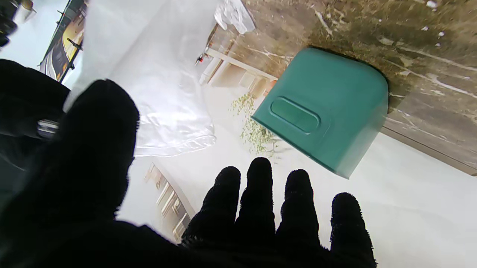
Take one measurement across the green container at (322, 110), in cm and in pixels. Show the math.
Real span ≈ 14.1 cm
Edge pixels: (298, 149), (357, 61)
Apparent span = sqrt((357 - 298)^2 + (149 - 61)^2) = 106 px
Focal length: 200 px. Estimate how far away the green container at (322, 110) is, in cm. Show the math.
Distance = focal length * real span / apparent span = 200 * 14.1 / 106 = 26.6 cm
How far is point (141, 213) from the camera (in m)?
1.09
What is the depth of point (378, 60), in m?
0.25
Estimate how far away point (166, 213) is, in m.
0.97
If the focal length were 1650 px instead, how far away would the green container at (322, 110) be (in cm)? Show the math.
Distance = focal length * real span / apparent span = 1650 * 14.1 / 106 = 219.5 cm
